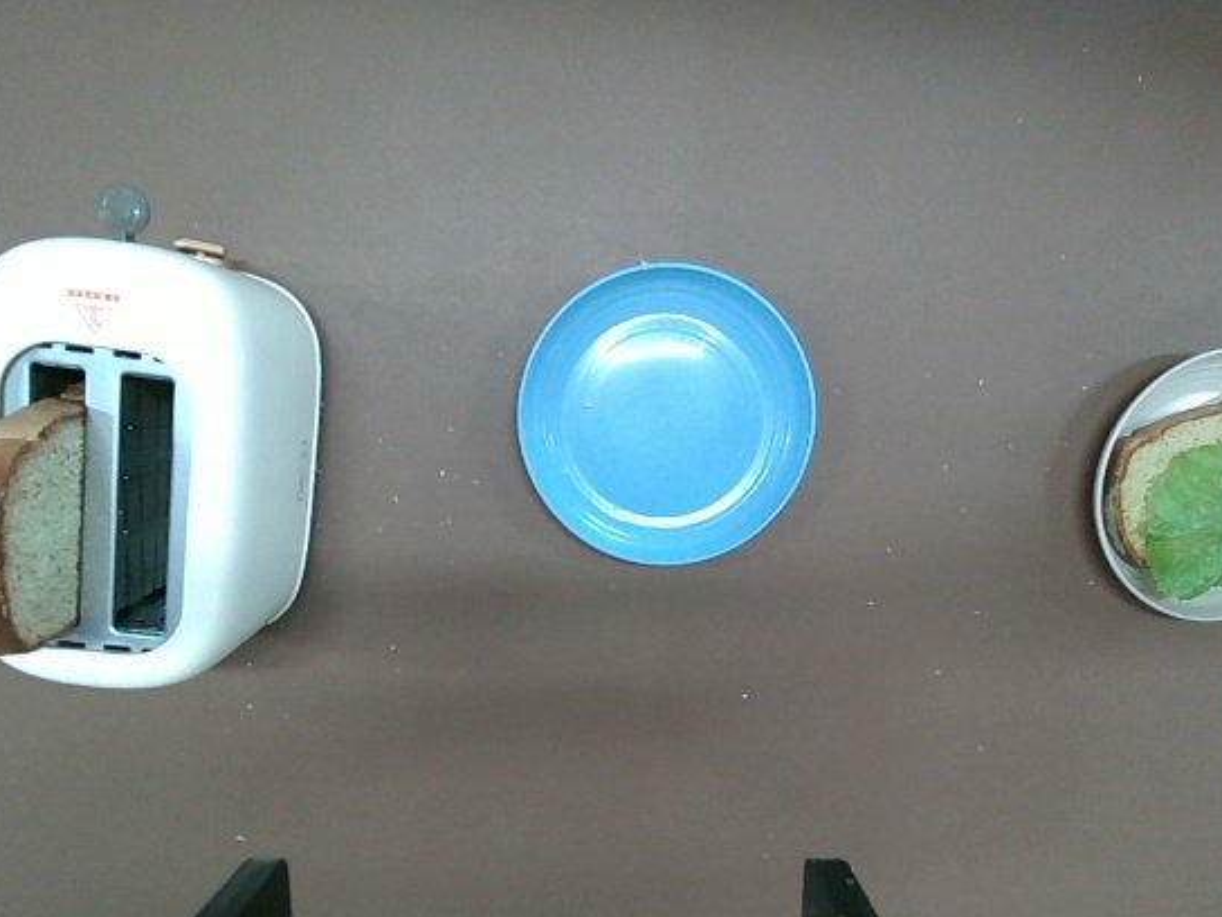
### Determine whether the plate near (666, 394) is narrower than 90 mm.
nope

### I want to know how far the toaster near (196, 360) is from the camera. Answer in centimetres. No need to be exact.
42 cm

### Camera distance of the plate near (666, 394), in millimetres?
589 mm

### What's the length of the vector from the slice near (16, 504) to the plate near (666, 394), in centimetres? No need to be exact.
38 cm

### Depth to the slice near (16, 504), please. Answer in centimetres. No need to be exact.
36 cm

